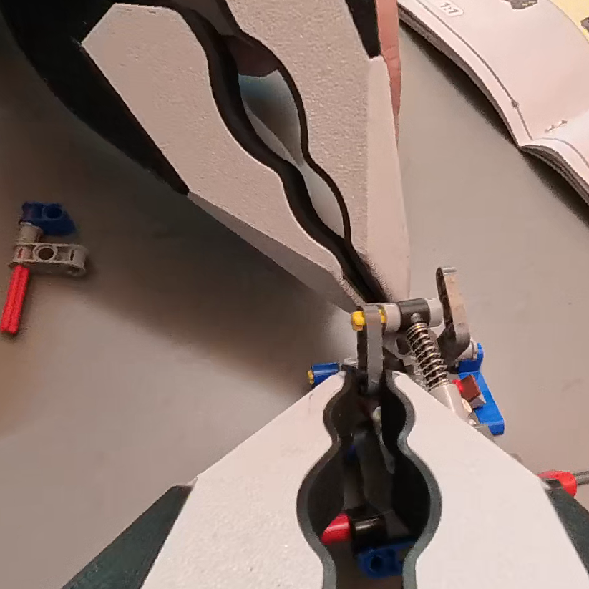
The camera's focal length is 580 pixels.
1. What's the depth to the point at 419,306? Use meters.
Looks like 0.147 meters.
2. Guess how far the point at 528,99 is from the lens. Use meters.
The depth is 0.260 meters.
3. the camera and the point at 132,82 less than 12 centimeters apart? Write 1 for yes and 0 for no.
0
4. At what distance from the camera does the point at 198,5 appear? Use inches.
7.2 inches, roughly.
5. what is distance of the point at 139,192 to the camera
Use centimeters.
Its depth is about 23.1 centimeters.
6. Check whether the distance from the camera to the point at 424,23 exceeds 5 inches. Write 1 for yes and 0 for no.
1
